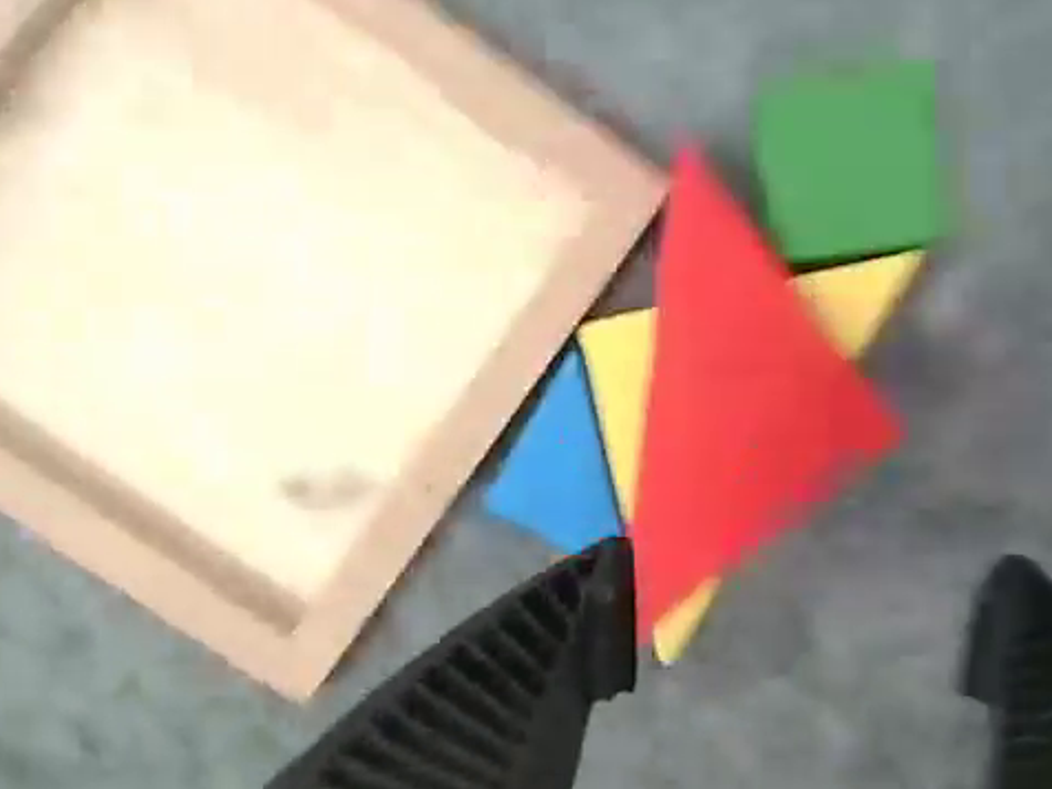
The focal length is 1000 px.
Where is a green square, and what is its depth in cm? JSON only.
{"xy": [847, 158], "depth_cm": 21.1}
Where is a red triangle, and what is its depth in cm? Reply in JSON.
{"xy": [743, 381], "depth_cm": 20.3}
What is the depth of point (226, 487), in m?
0.206
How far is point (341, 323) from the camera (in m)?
0.207
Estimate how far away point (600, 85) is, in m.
0.215
